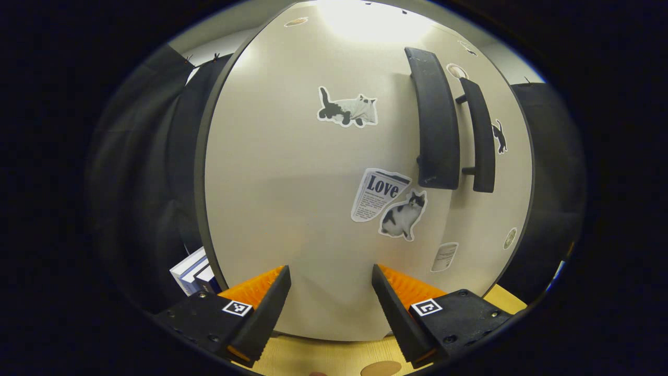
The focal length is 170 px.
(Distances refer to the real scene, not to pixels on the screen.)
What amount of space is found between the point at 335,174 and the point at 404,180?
0.196 feet

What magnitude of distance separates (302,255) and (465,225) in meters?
0.184

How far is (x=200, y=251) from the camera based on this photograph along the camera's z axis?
0.279 meters

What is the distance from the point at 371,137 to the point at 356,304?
203 millimetres

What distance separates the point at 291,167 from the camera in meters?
0.136

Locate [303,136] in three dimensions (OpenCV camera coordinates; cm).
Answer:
(-2.5, -5.2, 13.3)

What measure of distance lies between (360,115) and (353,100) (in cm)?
1.8

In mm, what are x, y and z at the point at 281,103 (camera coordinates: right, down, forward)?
(-48, -91, 129)

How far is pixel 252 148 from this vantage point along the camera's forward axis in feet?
0.439

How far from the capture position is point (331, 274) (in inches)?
5.79

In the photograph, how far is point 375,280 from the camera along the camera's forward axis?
133mm

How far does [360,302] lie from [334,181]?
16.1 centimetres

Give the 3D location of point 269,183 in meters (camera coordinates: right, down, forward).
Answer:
(-0.056, -0.008, 0.137)

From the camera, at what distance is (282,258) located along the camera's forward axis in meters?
0.145

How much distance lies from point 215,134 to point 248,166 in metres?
0.061

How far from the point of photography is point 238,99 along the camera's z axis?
0.128m

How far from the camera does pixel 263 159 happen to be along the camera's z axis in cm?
13.5

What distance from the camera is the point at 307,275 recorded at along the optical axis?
147mm
